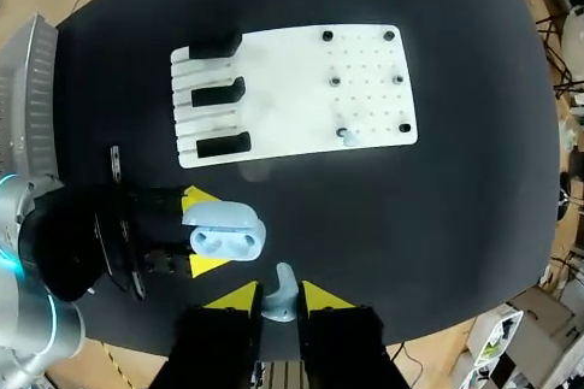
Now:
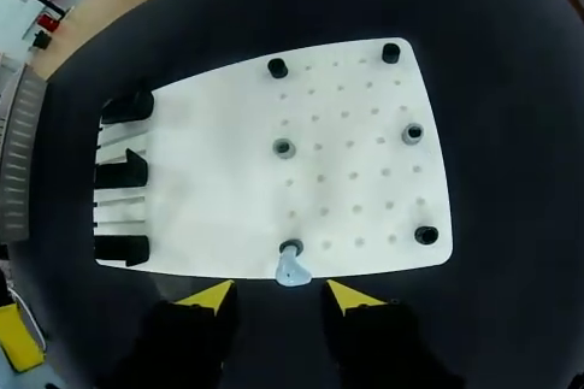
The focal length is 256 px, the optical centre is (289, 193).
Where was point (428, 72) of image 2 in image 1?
[406, 47]
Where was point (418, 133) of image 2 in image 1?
[401, 79]
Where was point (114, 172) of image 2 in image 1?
[220, 91]
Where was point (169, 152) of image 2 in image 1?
[253, 80]
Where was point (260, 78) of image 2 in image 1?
[316, 40]
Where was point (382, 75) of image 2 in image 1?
[383, 47]
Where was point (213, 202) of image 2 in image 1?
[292, 110]
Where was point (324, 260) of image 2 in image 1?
[356, 139]
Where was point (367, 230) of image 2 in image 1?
[376, 124]
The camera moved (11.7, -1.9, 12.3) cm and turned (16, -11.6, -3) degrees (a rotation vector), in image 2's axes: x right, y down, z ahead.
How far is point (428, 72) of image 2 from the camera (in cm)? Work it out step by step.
Match in image 1: (406, 47)
Lens distortion: too large to triangulate
Estimated depth ≈ 14.7 cm
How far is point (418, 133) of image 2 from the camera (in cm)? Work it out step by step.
Match in image 1: (401, 79)
Lens distortion: too large to triangulate
Estimated depth ≈ 13.5 cm
